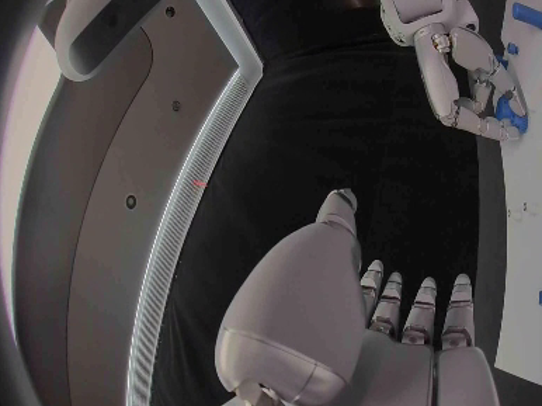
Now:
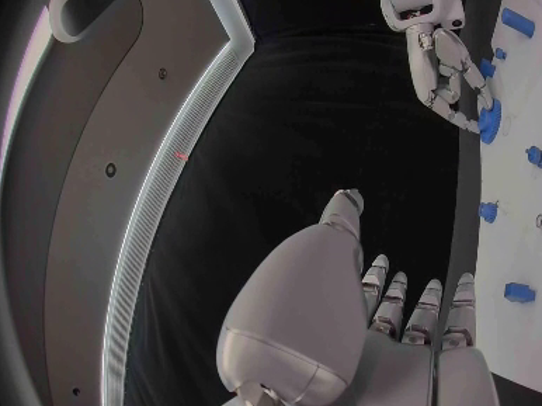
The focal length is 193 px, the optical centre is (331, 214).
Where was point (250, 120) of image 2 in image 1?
[265, 143]
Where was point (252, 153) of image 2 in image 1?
[269, 177]
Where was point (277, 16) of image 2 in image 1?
[283, 38]
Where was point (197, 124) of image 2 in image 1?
[212, 152]
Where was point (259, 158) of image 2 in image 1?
[276, 180]
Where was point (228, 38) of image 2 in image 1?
[236, 65]
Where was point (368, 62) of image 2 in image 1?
[377, 74]
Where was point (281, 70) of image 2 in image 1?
[292, 92]
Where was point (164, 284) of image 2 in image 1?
[188, 310]
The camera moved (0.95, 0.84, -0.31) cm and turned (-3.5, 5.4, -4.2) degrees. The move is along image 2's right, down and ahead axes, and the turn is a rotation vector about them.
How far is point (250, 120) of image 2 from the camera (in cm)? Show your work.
In image 1: (265, 143)
Lens distortion: too large to triangulate
Estimated depth ≈ 98.7 cm
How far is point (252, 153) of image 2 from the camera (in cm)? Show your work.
In image 1: (269, 177)
Lens distortion: too large to triangulate
Estimated depth ≈ 87.9 cm
